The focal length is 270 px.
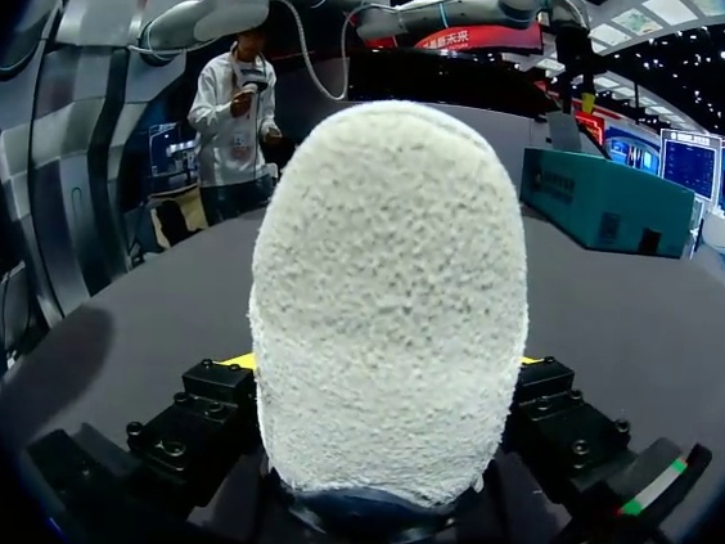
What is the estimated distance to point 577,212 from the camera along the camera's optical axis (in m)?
0.334

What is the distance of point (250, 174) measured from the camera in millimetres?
1115

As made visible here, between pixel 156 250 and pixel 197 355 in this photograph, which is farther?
pixel 156 250

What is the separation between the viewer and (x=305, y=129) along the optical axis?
240.0 cm

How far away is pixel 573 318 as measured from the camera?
17.9 centimetres

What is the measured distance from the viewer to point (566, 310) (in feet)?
0.622

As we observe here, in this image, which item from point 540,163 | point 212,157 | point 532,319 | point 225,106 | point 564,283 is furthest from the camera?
point 212,157

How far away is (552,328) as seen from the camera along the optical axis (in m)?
0.173

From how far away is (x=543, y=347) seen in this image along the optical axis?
15.6cm

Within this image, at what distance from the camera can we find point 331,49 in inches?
83.83

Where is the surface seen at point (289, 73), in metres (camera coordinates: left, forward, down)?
(0.792, 2.214, -2.033)

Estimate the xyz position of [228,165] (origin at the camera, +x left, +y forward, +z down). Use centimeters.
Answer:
(60.2, 103.5, -45.8)

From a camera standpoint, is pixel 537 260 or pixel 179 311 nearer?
pixel 179 311

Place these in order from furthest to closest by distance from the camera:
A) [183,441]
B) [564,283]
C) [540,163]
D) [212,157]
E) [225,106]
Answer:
1. [212,157]
2. [225,106]
3. [540,163]
4. [564,283]
5. [183,441]

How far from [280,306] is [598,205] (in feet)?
1.429

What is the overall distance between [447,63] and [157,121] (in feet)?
10.505

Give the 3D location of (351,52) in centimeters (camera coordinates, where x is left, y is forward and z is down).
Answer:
(13.8, 203.4, -214.3)

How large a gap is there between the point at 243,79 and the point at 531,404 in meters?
1.313

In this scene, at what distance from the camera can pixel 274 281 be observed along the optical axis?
56 millimetres

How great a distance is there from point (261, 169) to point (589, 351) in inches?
51.75

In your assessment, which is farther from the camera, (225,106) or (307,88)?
(307,88)

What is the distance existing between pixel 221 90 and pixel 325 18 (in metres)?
2.414

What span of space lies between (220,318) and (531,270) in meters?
0.311
